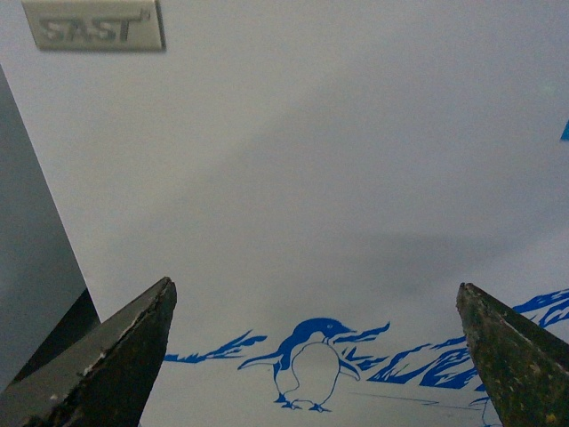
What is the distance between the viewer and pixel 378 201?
20.7 centimetres

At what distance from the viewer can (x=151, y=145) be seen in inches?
8.02

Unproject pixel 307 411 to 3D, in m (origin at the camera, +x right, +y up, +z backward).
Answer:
(0.020, -0.172, -0.315)

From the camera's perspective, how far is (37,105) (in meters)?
0.195

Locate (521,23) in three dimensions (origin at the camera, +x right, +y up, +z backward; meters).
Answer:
(0.105, 0.086, -0.155)

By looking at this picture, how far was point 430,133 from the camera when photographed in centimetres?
18.4

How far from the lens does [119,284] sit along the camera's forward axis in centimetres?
25.9

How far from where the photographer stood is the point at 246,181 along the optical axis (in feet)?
0.685

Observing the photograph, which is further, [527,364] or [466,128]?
[466,128]

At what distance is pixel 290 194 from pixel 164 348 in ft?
0.430

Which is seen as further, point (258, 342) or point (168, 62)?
point (258, 342)

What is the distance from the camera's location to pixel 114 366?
0.070 metres

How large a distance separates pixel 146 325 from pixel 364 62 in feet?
0.500

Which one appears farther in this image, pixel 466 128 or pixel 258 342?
pixel 258 342

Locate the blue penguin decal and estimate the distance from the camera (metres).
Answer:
(307, 365), 0.285 metres

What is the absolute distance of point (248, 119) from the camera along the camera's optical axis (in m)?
0.191

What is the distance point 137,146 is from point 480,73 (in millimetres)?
185

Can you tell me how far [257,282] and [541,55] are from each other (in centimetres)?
19.9
